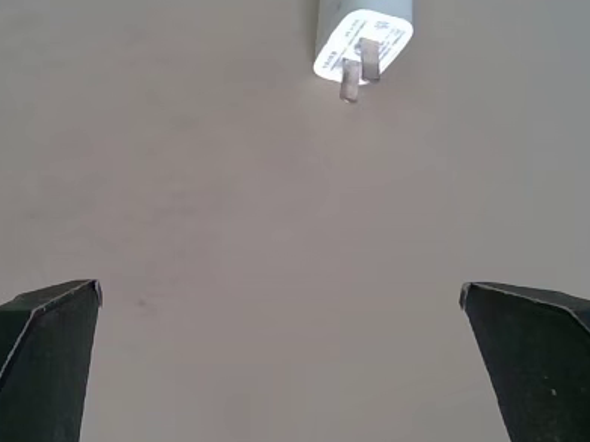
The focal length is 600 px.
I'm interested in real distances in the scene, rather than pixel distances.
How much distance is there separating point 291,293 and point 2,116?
11.4cm

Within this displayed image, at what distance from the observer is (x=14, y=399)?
64mm

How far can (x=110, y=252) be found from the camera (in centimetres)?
18.8

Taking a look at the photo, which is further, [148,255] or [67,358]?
[148,255]

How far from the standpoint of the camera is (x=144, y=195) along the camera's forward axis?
0.653 ft

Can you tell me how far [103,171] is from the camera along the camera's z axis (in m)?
0.196

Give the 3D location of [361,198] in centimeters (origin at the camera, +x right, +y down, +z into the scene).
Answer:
(2.5, -0.8, 23.1)

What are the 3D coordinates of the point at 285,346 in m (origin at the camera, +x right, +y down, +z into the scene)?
(-0.003, 0.042, 0.201)

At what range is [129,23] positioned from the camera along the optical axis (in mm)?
217

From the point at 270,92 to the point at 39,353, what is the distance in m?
0.173

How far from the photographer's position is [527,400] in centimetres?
8.8

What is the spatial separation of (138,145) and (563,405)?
0.528 ft

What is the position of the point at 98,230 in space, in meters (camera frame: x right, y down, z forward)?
(-0.064, 0.003, 0.189)

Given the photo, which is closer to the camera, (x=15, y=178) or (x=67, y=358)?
(x=67, y=358)

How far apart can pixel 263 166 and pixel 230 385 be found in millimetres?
80

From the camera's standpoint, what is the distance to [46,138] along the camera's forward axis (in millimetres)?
192

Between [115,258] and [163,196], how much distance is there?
2.8 cm

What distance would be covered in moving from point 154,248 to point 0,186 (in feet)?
0.172

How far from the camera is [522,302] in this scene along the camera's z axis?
0.291 feet

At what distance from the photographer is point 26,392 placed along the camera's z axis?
68 millimetres
